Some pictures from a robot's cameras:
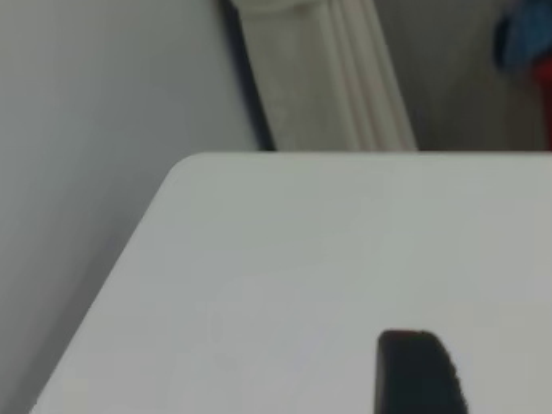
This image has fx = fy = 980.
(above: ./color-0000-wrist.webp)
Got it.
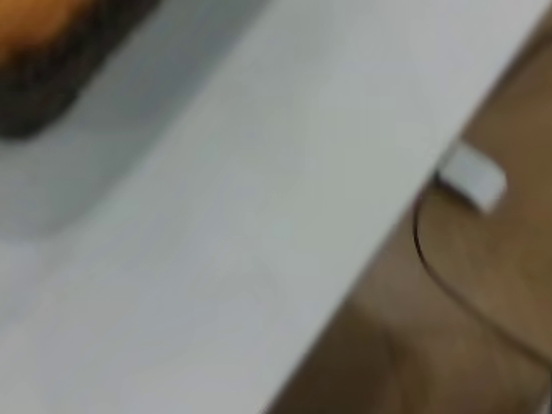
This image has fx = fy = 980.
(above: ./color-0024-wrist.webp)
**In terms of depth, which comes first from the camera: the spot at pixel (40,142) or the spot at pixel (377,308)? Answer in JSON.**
{"estimate": "spot at pixel (40,142)"}

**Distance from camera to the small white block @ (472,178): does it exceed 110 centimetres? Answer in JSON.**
{"estimate": true}

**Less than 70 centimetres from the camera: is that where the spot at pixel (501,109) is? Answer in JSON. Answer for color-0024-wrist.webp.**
{"estimate": false}

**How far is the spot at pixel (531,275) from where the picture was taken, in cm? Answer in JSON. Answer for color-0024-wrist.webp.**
{"estimate_cm": 144.6}

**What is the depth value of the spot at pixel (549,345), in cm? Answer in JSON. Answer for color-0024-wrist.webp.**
{"estimate_cm": 141.4}

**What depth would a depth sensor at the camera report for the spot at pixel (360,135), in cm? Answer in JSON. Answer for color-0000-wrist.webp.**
{"estimate_cm": 110.1}

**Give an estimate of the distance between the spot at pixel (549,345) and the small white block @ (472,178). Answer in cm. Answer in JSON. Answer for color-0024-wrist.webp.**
{"estimate_cm": 25.9}

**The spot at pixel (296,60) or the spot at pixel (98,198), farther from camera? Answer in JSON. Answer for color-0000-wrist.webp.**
{"estimate": "spot at pixel (296,60)"}

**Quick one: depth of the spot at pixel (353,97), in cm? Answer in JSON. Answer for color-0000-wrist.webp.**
{"estimate_cm": 107.1}

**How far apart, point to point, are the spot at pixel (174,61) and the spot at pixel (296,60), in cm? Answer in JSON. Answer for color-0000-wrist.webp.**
{"estimate_cm": 15.9}

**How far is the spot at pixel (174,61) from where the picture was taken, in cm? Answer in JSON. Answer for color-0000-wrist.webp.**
{"estimate_cm": 94.0}

